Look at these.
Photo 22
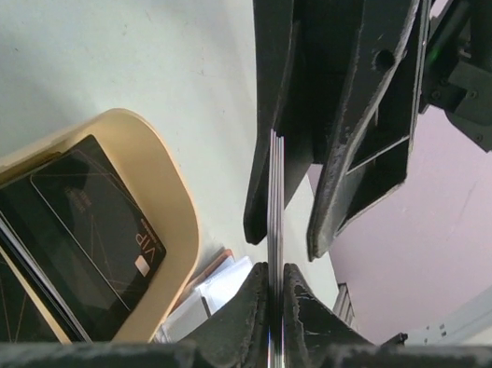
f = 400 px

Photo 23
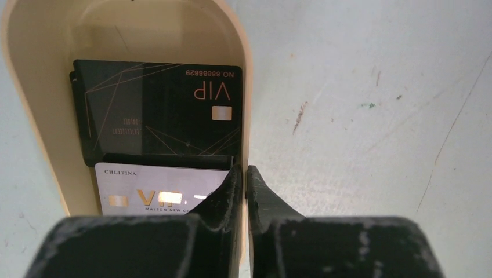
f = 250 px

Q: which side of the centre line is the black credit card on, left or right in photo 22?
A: left
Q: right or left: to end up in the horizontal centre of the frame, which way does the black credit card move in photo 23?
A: right
